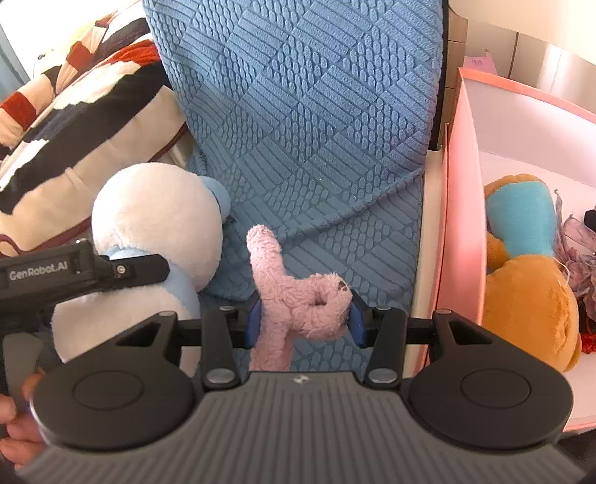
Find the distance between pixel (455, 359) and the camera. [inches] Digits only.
2.3
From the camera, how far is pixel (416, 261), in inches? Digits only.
10.3
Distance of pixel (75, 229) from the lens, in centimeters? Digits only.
26.1
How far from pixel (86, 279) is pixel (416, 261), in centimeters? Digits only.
27.3
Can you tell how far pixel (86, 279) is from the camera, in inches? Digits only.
4.4
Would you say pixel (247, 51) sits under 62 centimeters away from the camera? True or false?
True.
